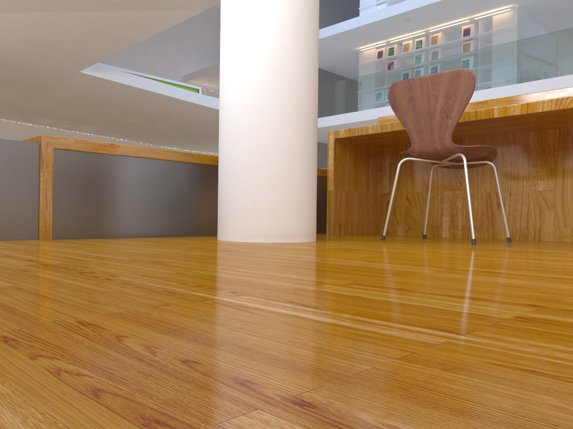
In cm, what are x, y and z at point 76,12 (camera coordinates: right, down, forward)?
(-265, -256, 627)

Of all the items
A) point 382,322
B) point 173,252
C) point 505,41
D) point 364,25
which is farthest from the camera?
point 364,25

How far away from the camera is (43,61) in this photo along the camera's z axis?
25.9 ft

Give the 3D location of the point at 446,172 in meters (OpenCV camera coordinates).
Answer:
(0.91, -0.24, 2.83)

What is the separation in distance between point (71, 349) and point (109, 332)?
0.05m

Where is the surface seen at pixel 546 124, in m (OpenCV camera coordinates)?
(1.22, -0.42, 2.33)

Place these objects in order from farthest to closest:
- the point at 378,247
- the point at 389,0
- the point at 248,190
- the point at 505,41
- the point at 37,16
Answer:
the point at 389,0
the point at 505,41
the point at 37,16
the point at 248,190
the point at 378,247

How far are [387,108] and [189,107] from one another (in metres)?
4.02

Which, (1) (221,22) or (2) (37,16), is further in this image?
(2) (37,16)

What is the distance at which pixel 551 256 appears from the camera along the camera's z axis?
1.41 meters

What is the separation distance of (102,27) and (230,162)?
18.8 feet

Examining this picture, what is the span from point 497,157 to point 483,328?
94.3 inches

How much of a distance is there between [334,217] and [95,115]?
9890 mm

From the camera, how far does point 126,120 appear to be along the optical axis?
11732mm

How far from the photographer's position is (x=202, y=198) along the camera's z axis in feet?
8.15

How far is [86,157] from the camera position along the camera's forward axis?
2.06 metres

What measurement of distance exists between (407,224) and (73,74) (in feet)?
24.6

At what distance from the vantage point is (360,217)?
3.01m

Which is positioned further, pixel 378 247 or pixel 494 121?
pixel 494 121

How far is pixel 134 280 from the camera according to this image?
30.1 inches

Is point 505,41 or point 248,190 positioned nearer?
point 248,190

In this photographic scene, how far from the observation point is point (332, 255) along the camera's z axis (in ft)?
4.33

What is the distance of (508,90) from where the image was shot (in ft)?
27.2
